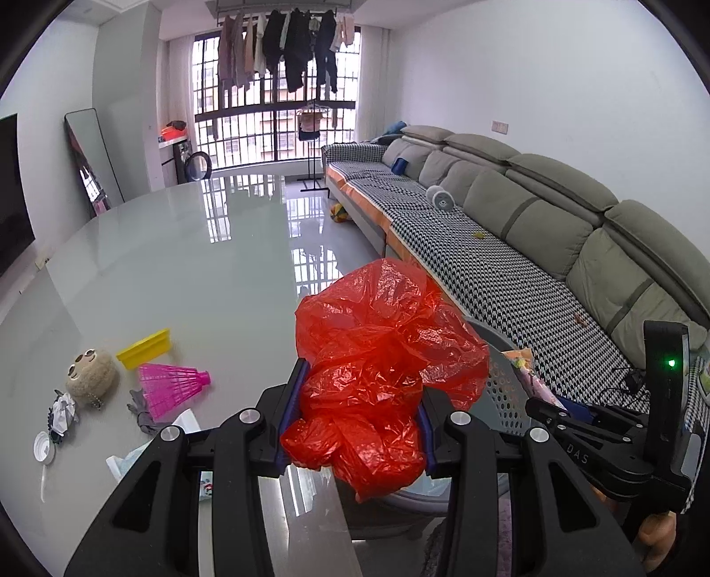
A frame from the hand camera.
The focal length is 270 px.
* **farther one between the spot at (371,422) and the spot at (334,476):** The spot at (334,476).
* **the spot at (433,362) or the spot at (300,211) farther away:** The spot at (300,211).
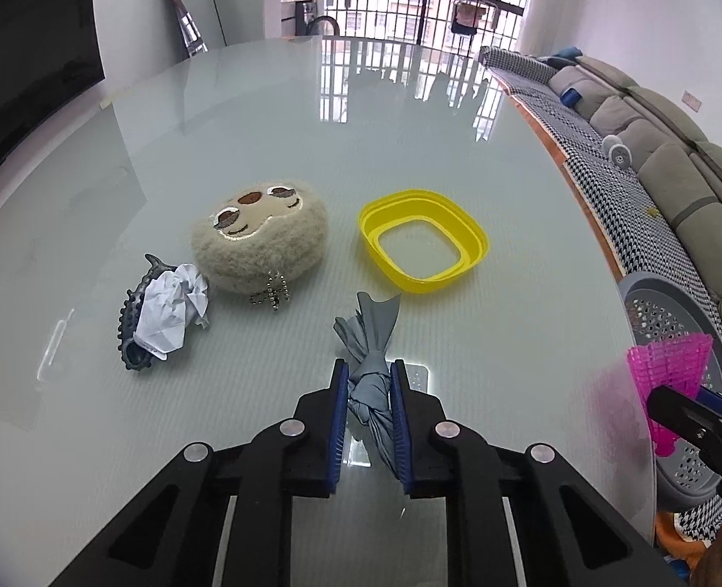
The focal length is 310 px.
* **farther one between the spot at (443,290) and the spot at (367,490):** The spot at (443,290).
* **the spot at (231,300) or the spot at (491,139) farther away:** The spot at (491,139).
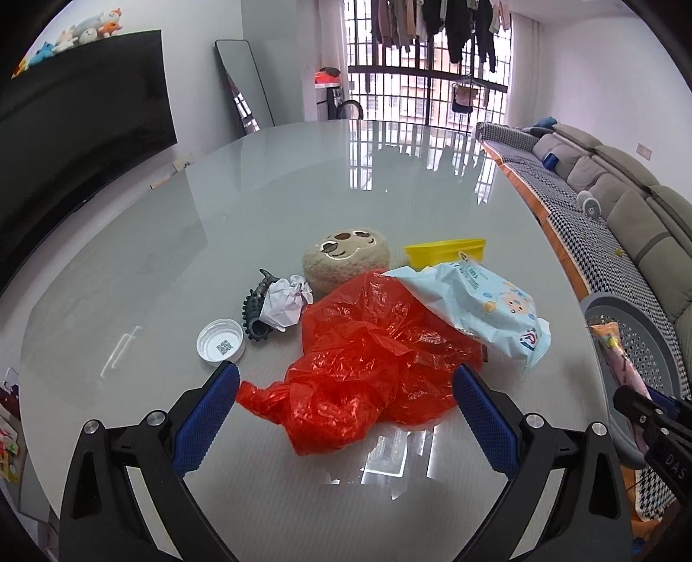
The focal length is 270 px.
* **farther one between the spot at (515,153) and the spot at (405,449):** The spot at (515,153).
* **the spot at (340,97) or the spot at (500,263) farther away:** The spot at (340,97).
